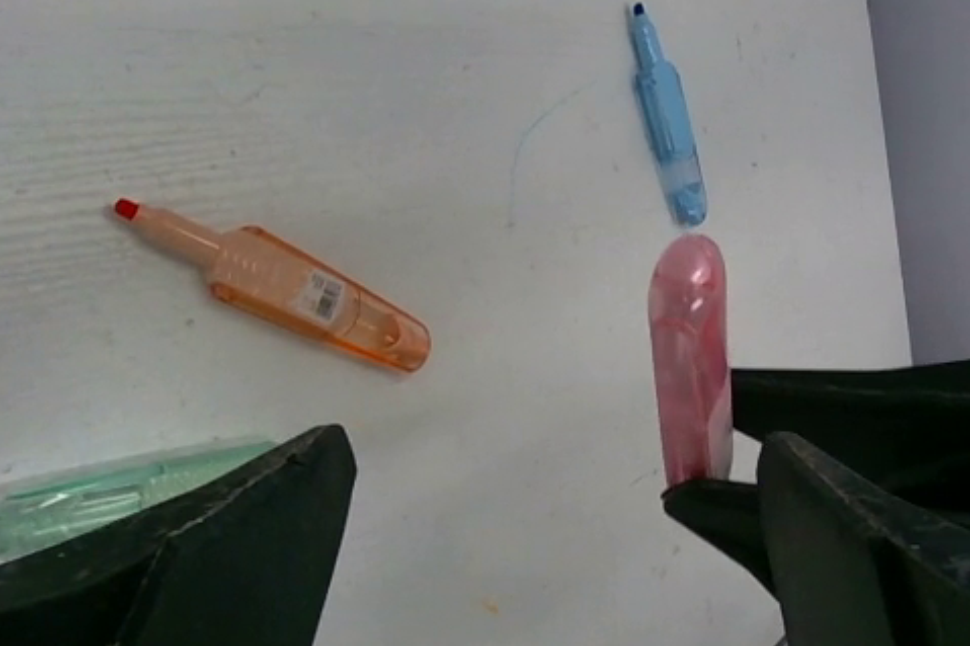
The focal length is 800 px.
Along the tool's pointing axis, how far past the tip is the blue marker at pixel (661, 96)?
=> 27.7 centimetres.
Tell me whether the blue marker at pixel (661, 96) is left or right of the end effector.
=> Right.
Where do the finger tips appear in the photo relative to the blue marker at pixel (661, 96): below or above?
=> Below.
